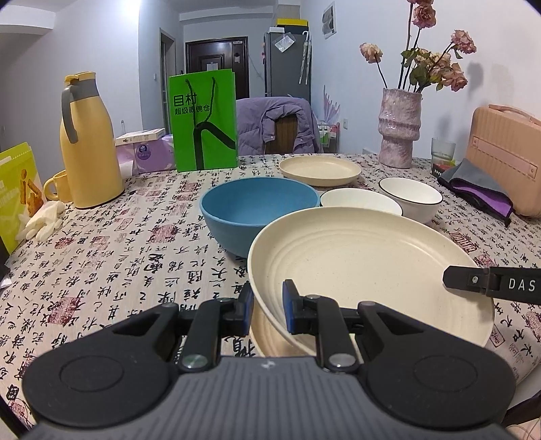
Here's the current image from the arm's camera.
How far from the purple jacket @ 253,125 is the yellow jug @ 88,146 in centimetres? About 98.1 cm
Which is nearest the camera out of the grey-purple cloth @ 480,190 and the green paper bag @ 203,120? The grey-purple cloth
distance from camera to the patterned tablecloth @ 118,264 in centimetres? About 31.3 cm
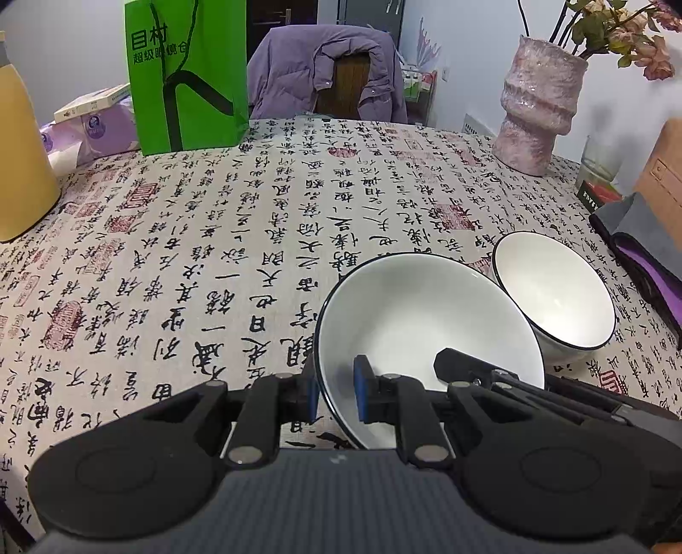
How far from the surface at 538,365 is the table @ 213,256 in centimetres? About 27.0 cm
Which is nearest the camera out of the table @ 213,256 and the surface at 513,229? The table @ 213,256
distance from camera to the surface at 247,497 in centimetres? About 4.5 cm
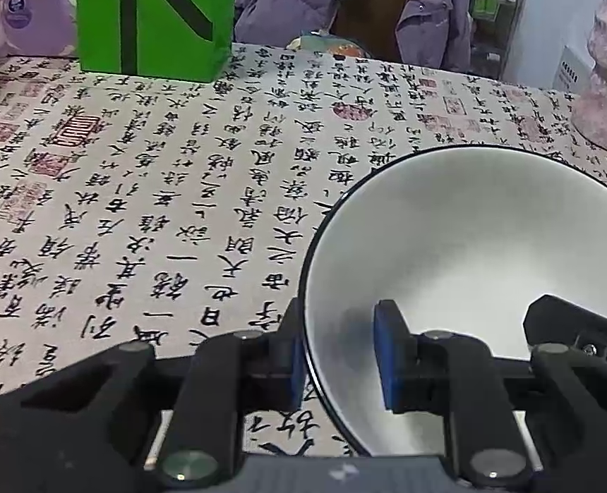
How far from the calligraphy-print tablecloth @ 66,221 is the white bowl @ 490,249 in centimetres? About 33.0 cm
Which is nearest the camera out of the white bowl @ 490,249 and the calligraphy-print tablecloth @ 66,221? The white bowl
distance from camera to the surface at 76,99 in centimetres? About 52.1 cm
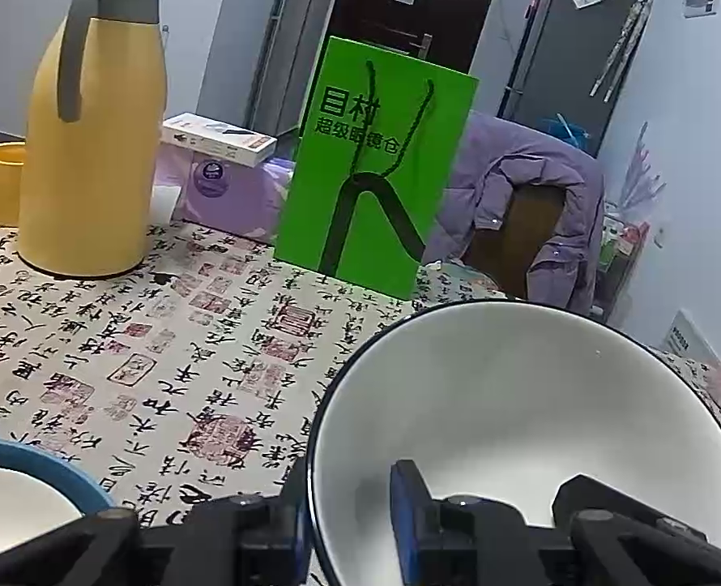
How far from the green paper bag @ 377,174 is the patterned tablecloth @ 134,369 in centimetres? About 36.1 cm
Which is nearest the camera out of the surface at 207,464 and the yellow jug @ 94,150? The surface at 207,464
distance from camera to the surface at 258,78 in centimetres? About 371.9 cm
